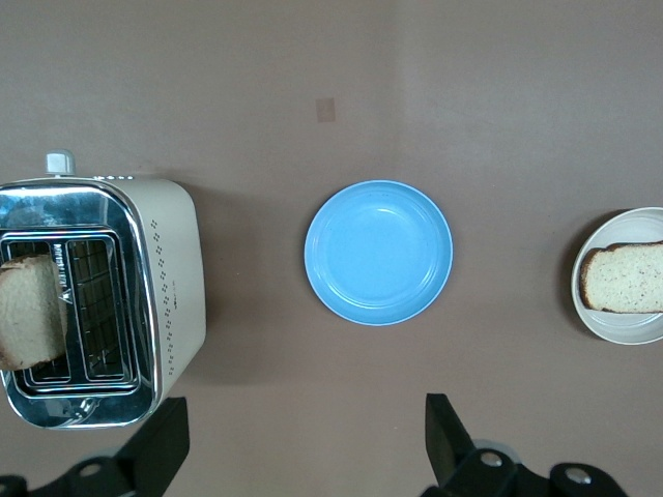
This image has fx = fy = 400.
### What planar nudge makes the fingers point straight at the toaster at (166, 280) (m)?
0.163 m to the left; 0.013 m up

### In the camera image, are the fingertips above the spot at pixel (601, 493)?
yes

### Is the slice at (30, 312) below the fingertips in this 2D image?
no

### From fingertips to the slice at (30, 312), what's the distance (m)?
0.329 m

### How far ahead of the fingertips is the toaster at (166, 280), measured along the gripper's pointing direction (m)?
0.248 m

